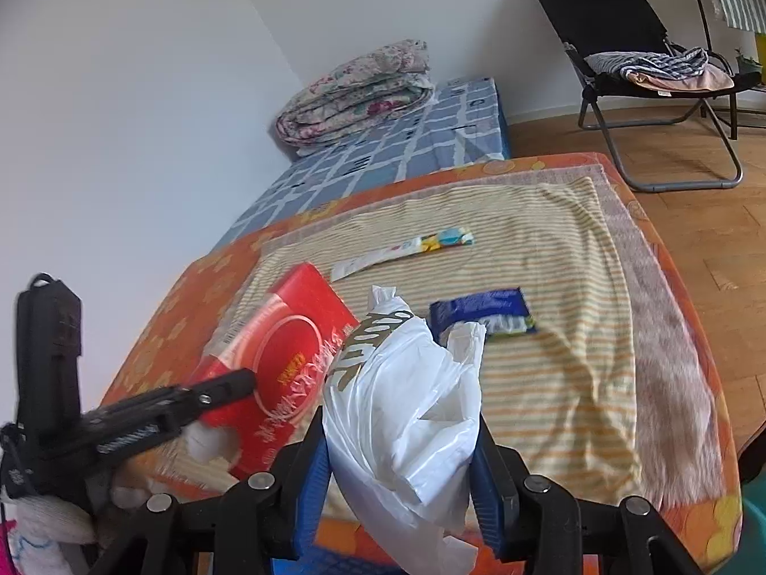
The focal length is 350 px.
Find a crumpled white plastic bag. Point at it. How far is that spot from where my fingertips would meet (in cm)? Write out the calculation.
Where the fingertips would meet: at (395, 418), depth: about 12.9 cm
Crumpled white plastic bag: at (408, 412), depth: about 9.0 cm
Ahead = object depth - fingertip depth = 9.0 - 12.9 = -3.9 cm
Right of the fingertips: about 0.3 cm
Down from the fingertips: about -1.3 cm
Straight-line distance = sqrt(ahead^2 + right^2 + down^2) = sqrt((-3.9)^2 + 0.3^2 + (-1.3)^2) = 4.1 cm
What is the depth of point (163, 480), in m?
0.339
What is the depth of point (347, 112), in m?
1.172
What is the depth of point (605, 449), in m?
0.186
